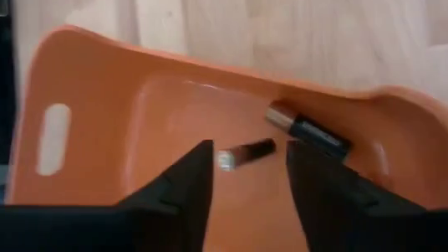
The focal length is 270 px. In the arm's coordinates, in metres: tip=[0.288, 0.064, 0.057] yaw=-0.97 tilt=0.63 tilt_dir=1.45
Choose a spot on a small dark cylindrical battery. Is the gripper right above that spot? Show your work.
Small dark cylindrical battery: at (301, 126)
Spot straight below the gripper: (293, 137)
Error right in the image ≈ 0.007 m
Error up in the image ≈ 0.007 m
Image right, in the arm's axes = (cos(yaw), sin(yaw)) = (cos(-0.97), sin(-0.97)) = (0.565, -0.825)
Image up, in the arm's axes = (-sin(yaw), cos(yaw)) = (0.825, 0.565)
Move = error right · image right + error up · image up = 0.007 · (0.565, -0.825) + 0.007 · (0.825, 0.565) = (0.010, -0.002) m
Target = tip + move = (0.288, 0.064) + (0.010, -0.002) = (0.298, 0.062) m
Length of the move = √(0.010² + (-0.002)²) = 0.010 m
Lined up (within 0.02 m)? 0.010 < 0.02, so yes
